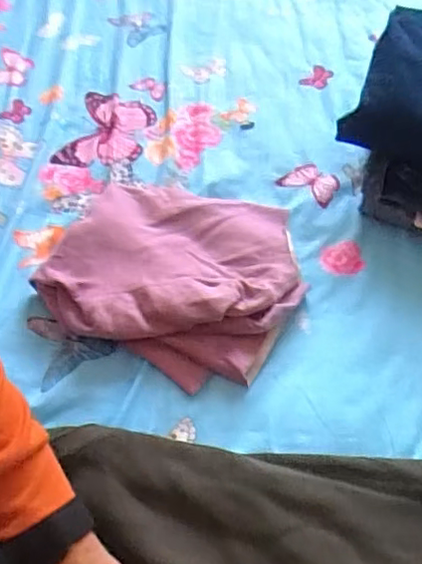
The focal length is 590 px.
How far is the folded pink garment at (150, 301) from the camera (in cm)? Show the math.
Edges: (32, 286), (306, 286)
Actual span ≈ 29.2 cm
Span in the image = 306 − 32 = 274 px
Depth = focal length × actual span / span in the image = 590 × 29.2 / 274 = 62.9 cm
